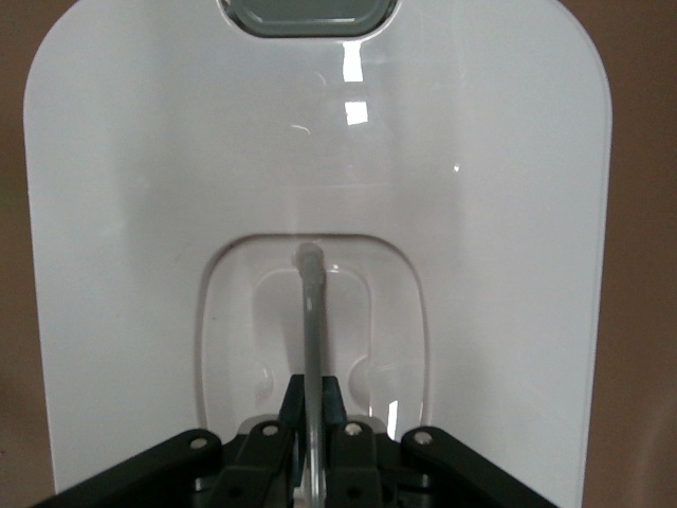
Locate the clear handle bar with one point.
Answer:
(310, 318)

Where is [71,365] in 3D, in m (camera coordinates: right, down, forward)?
(-0.114, 0.045, 0.171)

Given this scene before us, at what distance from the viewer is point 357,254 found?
0.163m

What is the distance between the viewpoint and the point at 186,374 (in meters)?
0.172

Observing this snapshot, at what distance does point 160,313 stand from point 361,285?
0.083 metres

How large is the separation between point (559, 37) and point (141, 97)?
153mm

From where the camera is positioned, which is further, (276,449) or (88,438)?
(88,438)

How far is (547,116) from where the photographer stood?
5.83 inches

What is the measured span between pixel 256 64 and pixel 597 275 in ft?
0.499

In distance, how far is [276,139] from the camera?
0.154 metres

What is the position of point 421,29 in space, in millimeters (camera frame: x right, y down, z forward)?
(29, -82, 146)

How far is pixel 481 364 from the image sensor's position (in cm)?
16.5

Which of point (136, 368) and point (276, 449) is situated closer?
point (276, 449)

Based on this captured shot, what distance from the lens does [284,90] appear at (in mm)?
151

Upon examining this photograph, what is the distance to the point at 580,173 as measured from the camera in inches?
5.95

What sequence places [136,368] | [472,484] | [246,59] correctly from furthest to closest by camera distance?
[136,368]
[246,59]
[472,484]

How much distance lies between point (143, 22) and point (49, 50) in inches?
1.45

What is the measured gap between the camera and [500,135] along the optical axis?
0.150 meters
